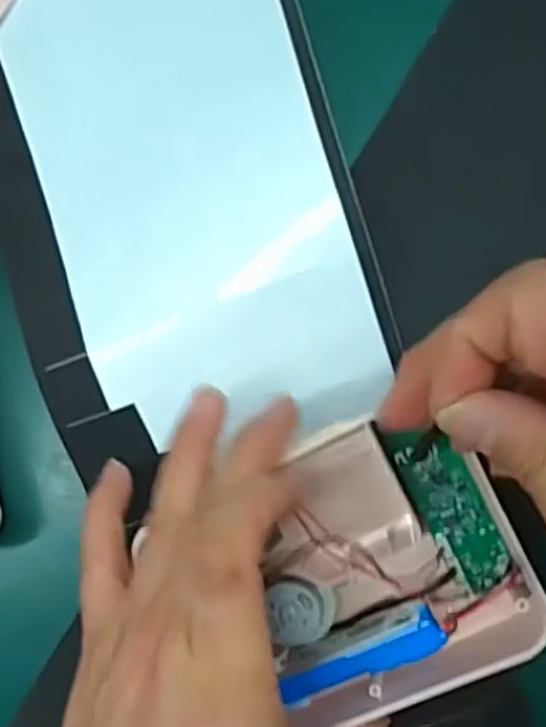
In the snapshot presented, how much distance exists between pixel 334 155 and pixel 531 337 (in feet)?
0.39

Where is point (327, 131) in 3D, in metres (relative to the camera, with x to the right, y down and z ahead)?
(0.018, -0.079, 0.285)

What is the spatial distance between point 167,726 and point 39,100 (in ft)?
0.80

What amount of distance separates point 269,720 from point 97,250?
19.2 cm

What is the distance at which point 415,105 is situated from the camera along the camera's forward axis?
316 millimetres

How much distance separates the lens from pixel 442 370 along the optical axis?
21.5 centimetres

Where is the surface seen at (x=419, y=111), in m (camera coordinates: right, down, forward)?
(0.055, -0.094, 0.315)

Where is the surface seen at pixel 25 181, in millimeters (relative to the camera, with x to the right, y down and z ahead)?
(-101, -71, 315)

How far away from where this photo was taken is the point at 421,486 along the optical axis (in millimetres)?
281

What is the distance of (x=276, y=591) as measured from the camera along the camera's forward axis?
10.45 inches

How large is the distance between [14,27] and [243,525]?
22.6 cm

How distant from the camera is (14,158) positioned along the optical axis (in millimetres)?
316

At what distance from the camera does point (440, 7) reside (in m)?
0.32

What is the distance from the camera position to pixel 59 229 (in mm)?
312

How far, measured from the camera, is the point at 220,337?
30.4 cm

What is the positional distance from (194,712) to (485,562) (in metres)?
0.13

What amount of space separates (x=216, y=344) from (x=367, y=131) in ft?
0.33

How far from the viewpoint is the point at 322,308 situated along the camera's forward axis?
0.30m
